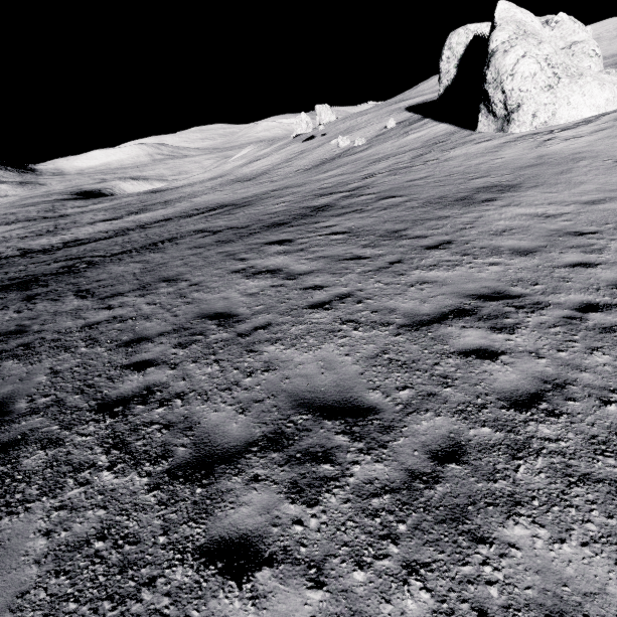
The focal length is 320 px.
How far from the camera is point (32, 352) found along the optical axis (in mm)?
7212

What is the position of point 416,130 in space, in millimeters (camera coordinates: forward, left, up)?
(33393, -11234, 18521)

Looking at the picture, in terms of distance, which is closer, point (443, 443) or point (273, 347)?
point (443, 443)

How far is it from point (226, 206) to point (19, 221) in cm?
7454

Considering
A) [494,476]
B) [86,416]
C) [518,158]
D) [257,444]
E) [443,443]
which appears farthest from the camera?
[518,158]

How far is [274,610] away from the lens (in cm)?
248

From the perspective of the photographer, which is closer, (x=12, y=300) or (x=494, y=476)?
(x=494, y=476)

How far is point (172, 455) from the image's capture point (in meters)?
3.98

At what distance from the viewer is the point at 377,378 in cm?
469

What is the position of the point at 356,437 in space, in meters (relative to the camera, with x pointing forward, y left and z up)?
(3.82, -0.58, -1.54)

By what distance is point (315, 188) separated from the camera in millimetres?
23819

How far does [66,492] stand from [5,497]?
733 millimetres

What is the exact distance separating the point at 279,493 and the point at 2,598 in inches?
97.2

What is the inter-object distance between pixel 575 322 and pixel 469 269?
8.61ft

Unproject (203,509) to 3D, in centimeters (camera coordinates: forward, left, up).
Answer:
(330, 106, -206)

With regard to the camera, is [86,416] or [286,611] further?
[86,416]

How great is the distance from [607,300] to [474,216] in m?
5.72

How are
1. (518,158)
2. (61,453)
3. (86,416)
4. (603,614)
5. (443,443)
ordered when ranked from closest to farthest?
(603,614) < (443,443) < (61,453) < (86,416) < (518,158)

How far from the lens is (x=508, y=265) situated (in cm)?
733

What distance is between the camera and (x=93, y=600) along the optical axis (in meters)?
2.72

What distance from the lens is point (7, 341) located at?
8006 mm

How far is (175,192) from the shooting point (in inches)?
2517

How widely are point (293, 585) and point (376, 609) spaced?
0.67 metres
